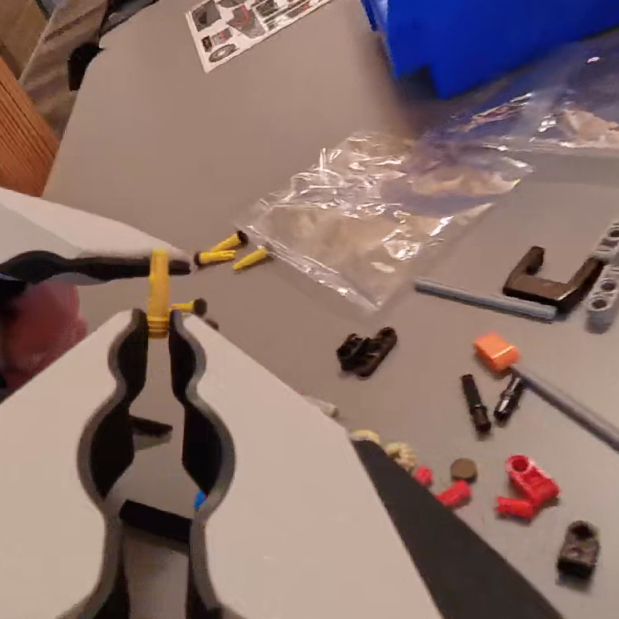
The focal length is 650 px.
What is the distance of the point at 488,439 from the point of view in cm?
23.3

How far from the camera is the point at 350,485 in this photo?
0.09 meters

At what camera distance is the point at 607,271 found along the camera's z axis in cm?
25.7

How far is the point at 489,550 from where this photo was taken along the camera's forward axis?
83 millimetres

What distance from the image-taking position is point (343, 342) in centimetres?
27.1

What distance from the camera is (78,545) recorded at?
2.76 inches

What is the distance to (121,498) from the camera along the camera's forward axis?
0.26 m

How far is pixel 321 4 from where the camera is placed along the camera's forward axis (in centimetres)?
52.8

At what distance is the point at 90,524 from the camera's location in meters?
0.07

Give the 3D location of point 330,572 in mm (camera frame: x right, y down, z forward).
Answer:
(2, 31, 74)
